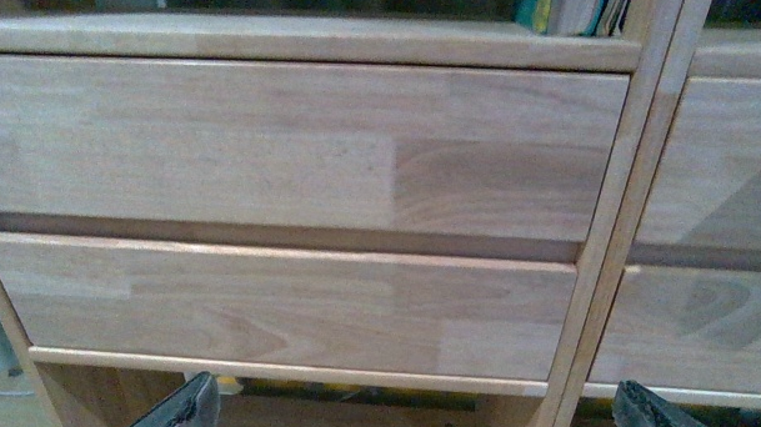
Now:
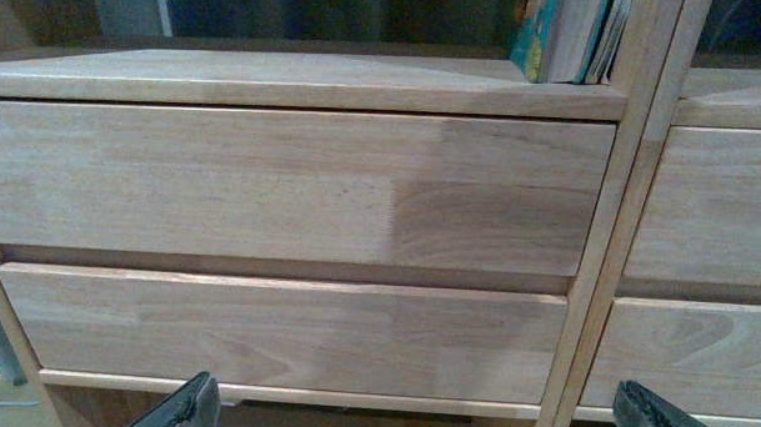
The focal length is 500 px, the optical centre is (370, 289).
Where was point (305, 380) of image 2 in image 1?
[304, 355]
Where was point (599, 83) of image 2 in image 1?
[611, 34]
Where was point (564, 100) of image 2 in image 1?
[574, 49]
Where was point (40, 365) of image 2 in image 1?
[30, 341]
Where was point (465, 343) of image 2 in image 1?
[470, 315]
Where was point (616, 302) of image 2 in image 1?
[627, 270]
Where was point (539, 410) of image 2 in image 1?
[546, 386]
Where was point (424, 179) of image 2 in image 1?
[427, 137]
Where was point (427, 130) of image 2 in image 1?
[431, 83]
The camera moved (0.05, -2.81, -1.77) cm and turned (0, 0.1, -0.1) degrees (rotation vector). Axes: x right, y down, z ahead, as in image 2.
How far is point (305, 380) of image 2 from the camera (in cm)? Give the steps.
Match in image 1: (304, 355)
Lens distortion: small
With the camera's turn undone = (304, 355) rotated by (0, -0.1, 0.1) degrees = (303, 355)
Shift in y = 355 - 380 = -25 px
Pixels from centre = 355 - 289 = 66 px
Depth = (focal length · move down - pixels from centre · move ahead) / shift = (500 · (-2.81) - 66 · (-1.77)) / (-25) = (-1405 - (-116.82)) / (-25) = -1288.18 / (-25) = 51.5 cm
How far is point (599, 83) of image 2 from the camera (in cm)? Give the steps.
Match in image 1: (611, 34)
Lens distortion: small
With the camera's turn undone = (611, 34) rotated by (0, -0.1, 0.1) degrees = (610, 35)
Shift in y = 35 - 83 = -48 px
Pixels from centre = 35 - 289 = -254 px
Depth = (focal length · move down - pixels from centre · move ahead) / shift = (500 · (-2.81) - (-254) · (-1.77)) / (-48) = (-1405 - 449.58) / (-48) = -1854.58 / (-48) = 38.6 cm
